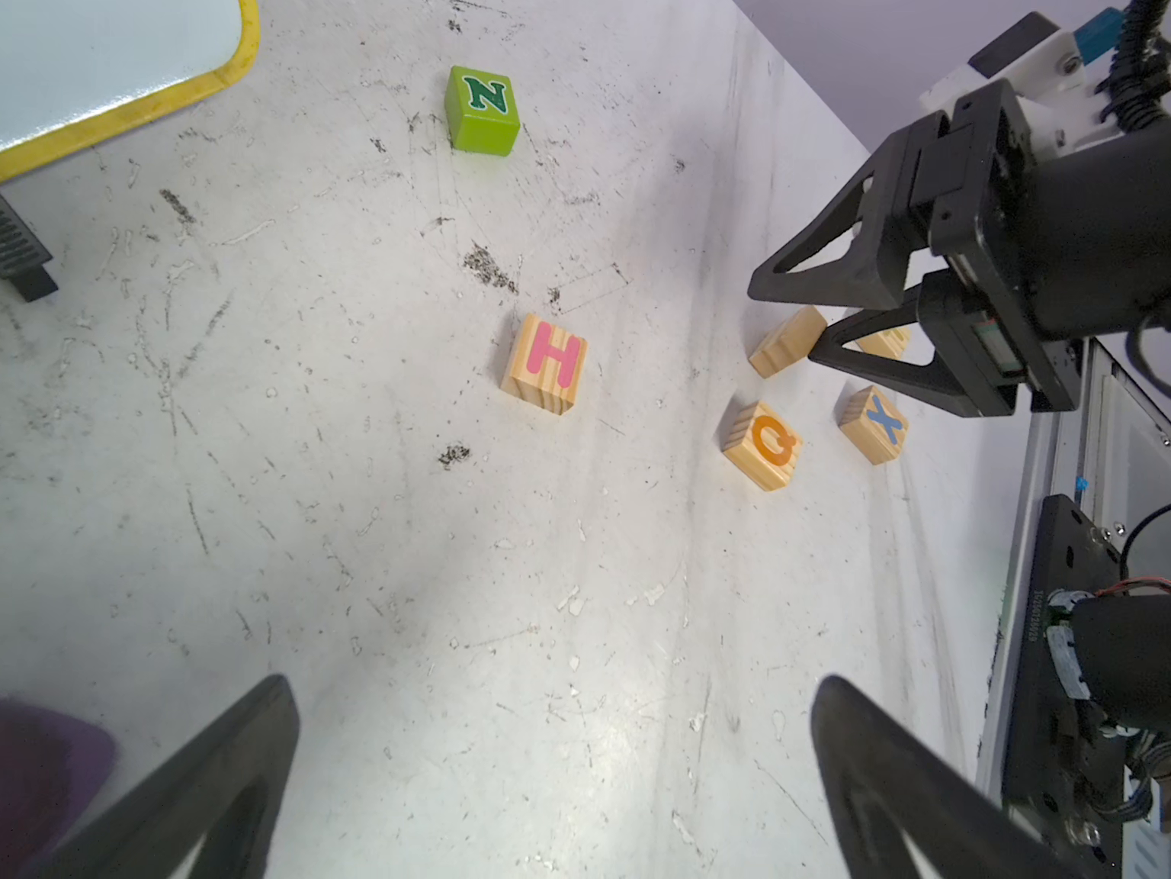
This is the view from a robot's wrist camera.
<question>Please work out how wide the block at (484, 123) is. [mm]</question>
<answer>34</answer>
